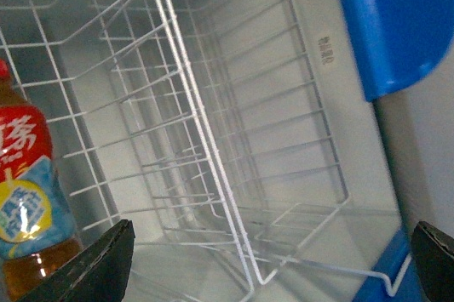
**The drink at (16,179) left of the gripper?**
Yes

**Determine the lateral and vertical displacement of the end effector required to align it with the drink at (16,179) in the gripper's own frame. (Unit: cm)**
left: 18.3, then down: 7.5

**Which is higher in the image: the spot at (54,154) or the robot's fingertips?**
The spot at (54,154)

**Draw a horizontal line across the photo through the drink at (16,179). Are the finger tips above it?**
No

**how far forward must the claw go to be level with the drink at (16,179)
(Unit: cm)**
14.0

